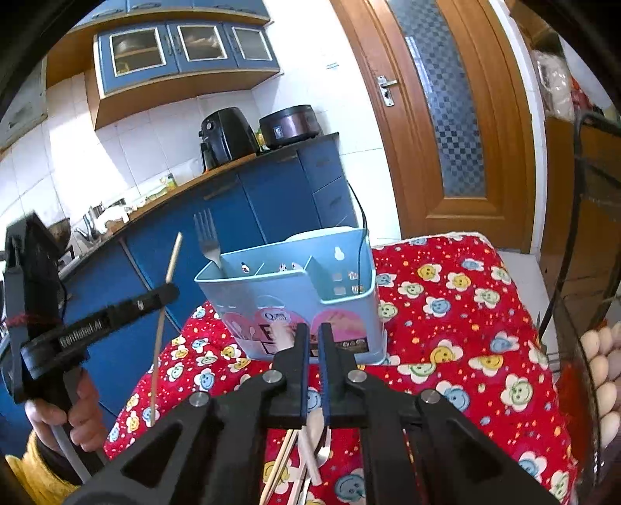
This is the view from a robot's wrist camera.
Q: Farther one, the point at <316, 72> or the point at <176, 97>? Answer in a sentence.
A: The point at <316, 72> is further.
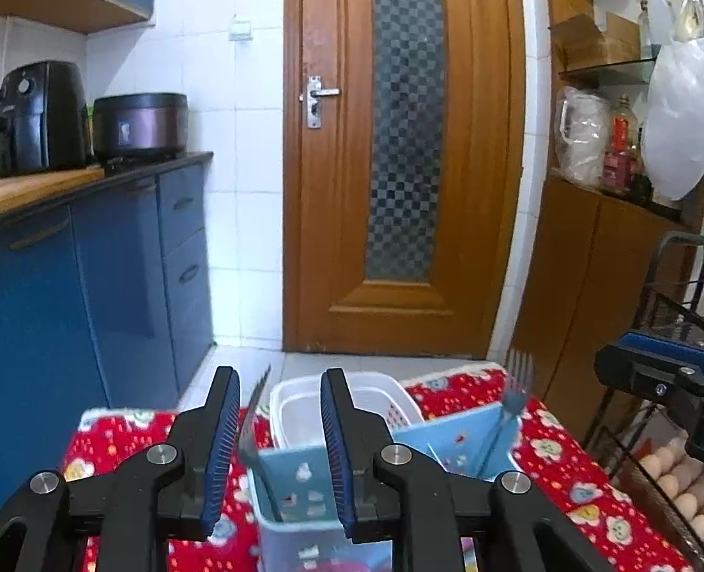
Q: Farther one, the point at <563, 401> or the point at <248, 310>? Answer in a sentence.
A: The point at <248, 310> is further.
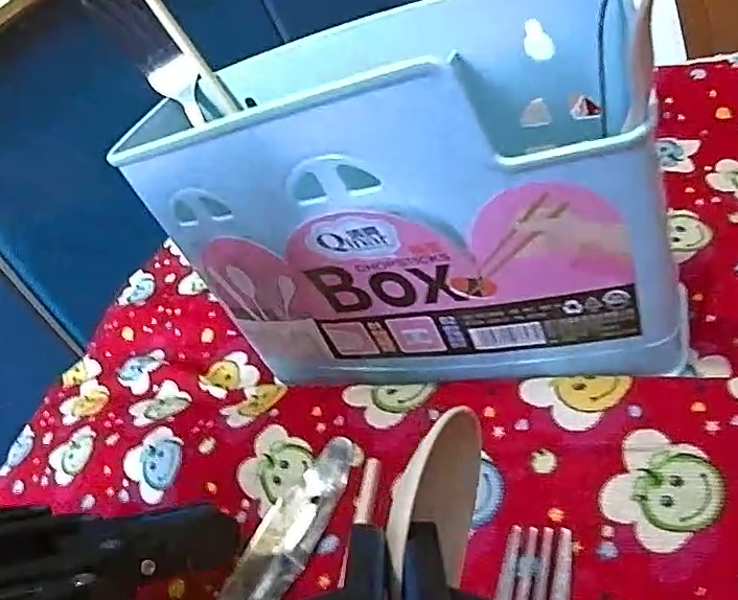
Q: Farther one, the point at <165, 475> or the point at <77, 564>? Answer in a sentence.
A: The point at <165, 475> is further.
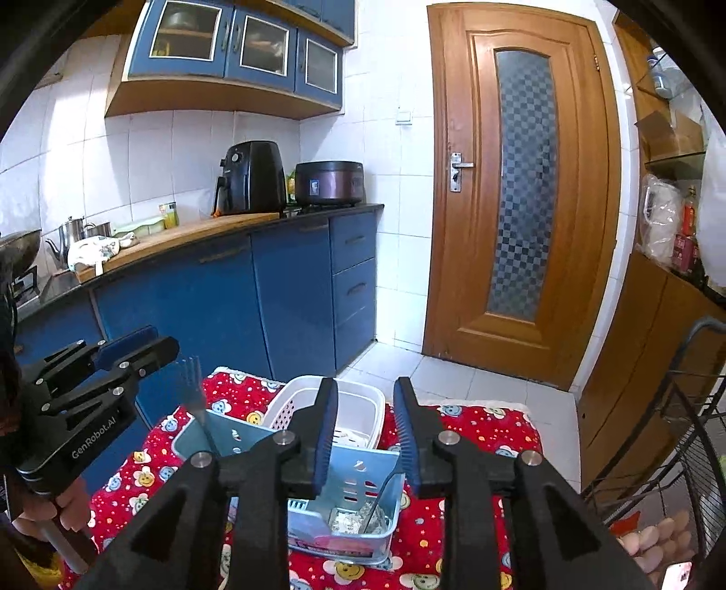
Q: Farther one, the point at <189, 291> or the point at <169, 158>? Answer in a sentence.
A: The point at <169, 158> is further.
